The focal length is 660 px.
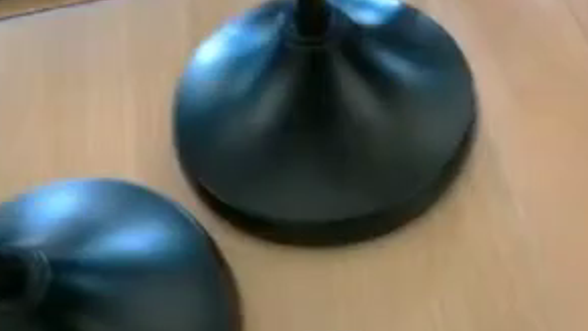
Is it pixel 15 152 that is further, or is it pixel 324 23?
pixel 15 152

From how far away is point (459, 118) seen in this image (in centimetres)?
14.3

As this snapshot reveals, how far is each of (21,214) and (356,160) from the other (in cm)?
7.1

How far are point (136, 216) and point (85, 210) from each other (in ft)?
0.035

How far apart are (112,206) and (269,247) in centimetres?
3.4

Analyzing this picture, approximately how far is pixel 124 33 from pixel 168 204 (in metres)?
0.062

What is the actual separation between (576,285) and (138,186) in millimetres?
210

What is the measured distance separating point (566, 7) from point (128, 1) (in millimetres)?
271

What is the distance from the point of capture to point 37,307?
0.114m

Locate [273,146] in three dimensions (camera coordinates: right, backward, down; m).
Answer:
(-0.004, -0.136, -0.004)

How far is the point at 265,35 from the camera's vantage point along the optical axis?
14.4 centimetres

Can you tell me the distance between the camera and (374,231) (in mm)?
136

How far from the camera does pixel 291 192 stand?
0.134m

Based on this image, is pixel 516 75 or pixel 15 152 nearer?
pixel 15 152

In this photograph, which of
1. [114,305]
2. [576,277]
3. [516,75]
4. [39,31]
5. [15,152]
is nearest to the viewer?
[114,305]

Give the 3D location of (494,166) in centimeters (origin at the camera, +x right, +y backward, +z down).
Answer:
(4.4, -14.7, 0.1)

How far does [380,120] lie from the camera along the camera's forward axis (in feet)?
0.450

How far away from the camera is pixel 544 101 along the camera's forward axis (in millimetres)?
337

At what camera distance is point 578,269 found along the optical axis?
283mm

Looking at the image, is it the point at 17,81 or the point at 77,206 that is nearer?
the point at 77,206

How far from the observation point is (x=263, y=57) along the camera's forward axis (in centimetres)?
14.1

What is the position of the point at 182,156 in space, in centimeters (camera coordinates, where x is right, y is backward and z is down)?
(-2.5, -14.5, -0.2)

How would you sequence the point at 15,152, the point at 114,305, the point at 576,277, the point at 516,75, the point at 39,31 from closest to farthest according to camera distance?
the point at 114,305 < the point at 15,152 < the point at 39,31 < the point at 576,277 < the point at 516,75
